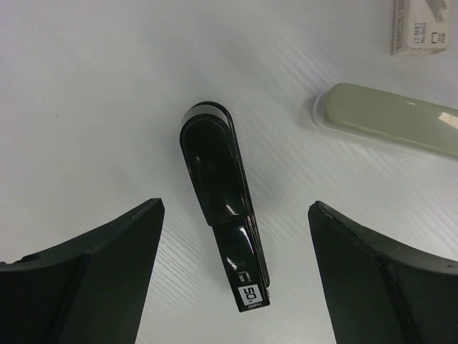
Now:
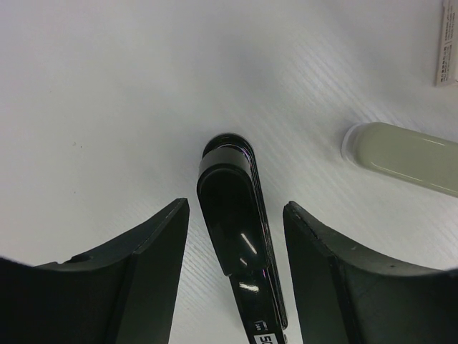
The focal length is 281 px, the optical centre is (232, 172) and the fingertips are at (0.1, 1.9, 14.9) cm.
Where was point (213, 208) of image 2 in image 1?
[195, 156]
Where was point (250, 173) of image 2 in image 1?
[228, 127]
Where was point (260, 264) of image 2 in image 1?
[242, 213]
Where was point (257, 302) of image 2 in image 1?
[240, 252]
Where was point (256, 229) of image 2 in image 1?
[237, 179]
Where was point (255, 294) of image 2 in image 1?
[238, 244]
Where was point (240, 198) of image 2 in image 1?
[221, 146]
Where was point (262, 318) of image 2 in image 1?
[245, 269]
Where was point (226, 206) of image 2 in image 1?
[208, 155]
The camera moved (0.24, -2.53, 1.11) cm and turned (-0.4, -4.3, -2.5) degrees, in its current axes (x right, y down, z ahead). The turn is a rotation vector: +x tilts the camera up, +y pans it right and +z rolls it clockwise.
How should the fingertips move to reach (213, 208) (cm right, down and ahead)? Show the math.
Same point in image 1: (195, 156)
Lens distortion: small
With the camera's turn undone = (195, 156) rotated by (0.4, 4.3, 2.5) degrees = (217, 153)
Shift in y = 153 - 208 = -55 px
Pixels from centre = 153 - 172 = -19 px
Depth = (focal length · move down - pixels from centre · move ahead) / shift = (281 · (-2.53) - (-19) · 1.11) / (-55) = (-710.93 - (-21.09)) / (-55) = -689.84 / (-55) = 12.5 cm
Right of the camera = (x - centre x) · depth / focal length = (213 - 232) · 12.5 / 281 = -0.8 cm
Down from the camera = (y - centre y) · depth / focal length = (208 - 172) · 12.5 / 281 = 1.6 cm
From the fingertips = (right, down, depth) - fingertips = (-0.8, 1.6, 12.5) - (0.1, 1.9, 14.9) = (-0.9, -0.3, -2.4) cm
Between the fingers? no
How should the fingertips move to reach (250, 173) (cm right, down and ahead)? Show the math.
Same point in image 1: (228, 127)
Lens distortion: small
With the camera's turn undone = (228, 127) rotated by (0.4, 4.3, 2.5) degrees = (251, 125)
Shift in y = 125 - 173 = -48 px
Pixels from centre = 125 - 172 = -47 px
Depth = (focal length · move down - pixels from centre · move ahead) / shift = (281 · (-2.53) - (-47) · 1.11) / (-48) = (-710.93 - (-52.17)) / (-48) = -658.76 / (-48) = 13.7 cm
Right of the camera = (x - centre x) · depth / focal length = (250 - 232) · 13.7 / 281 = 0.9 cm
Down from the camera = (y - centre y) · depth / focal length = (173 - 172) · 13.7 / 281 = 0.0 cm
From the fingertips = (right, down, depth) - fingertips = (0.9, 0.0, 13.7) - (0.1, 1.9, 14.9) = (0.8, -1.9, -1.2) cm
Between the fingers? no
